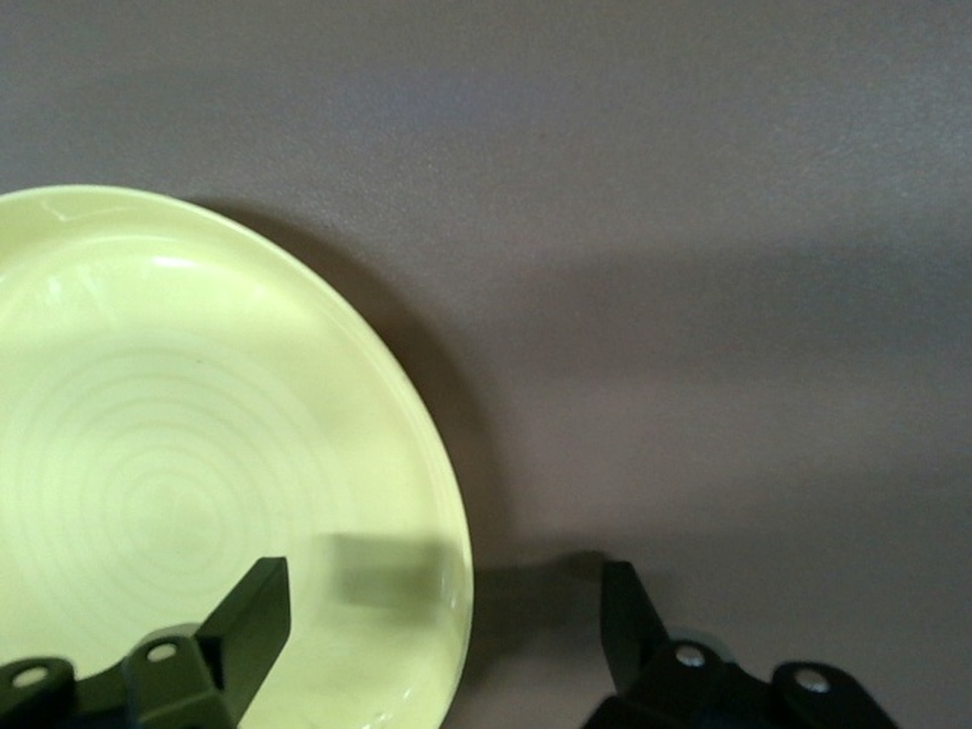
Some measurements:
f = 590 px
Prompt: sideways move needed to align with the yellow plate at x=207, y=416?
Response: 6.4 cm to the left

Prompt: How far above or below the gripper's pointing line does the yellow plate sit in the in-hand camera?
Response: 4.7 cm up

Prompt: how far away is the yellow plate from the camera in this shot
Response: 15.5 cm

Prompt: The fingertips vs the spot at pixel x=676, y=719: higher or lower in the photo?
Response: higher

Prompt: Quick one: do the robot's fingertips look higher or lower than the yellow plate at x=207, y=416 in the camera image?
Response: lower

